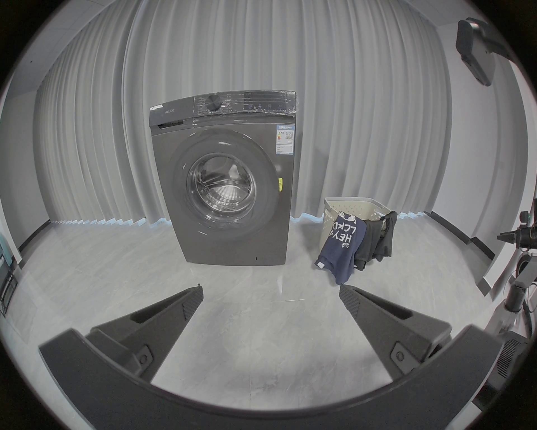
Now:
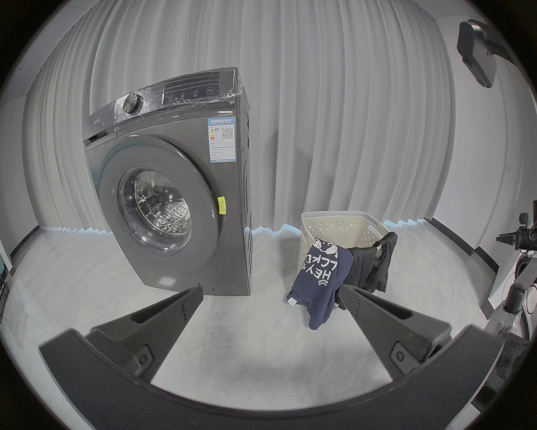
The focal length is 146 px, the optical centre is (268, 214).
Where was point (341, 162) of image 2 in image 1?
[351, 160]
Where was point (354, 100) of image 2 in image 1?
[362, 109]
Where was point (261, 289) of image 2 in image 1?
[292, 260]
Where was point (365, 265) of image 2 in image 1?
[375, 234]
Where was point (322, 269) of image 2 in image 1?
[345, 233]
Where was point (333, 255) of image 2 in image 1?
[352, 222]
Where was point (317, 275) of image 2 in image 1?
[341, 239]
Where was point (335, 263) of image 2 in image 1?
[354, 228]
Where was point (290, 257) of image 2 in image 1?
[311, 237]
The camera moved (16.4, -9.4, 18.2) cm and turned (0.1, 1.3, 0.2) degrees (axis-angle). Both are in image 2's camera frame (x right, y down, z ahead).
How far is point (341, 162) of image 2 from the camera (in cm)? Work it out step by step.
Match in image 1: (351, 160)
Lens distortion: too large to triangulate
Depth by eye ≈ 88.8 cm
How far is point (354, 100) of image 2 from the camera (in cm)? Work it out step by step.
Match in image 1: (362, 109)
Lens distortion: too large to triangulate
Depth by eye ≈ 72.3 cm
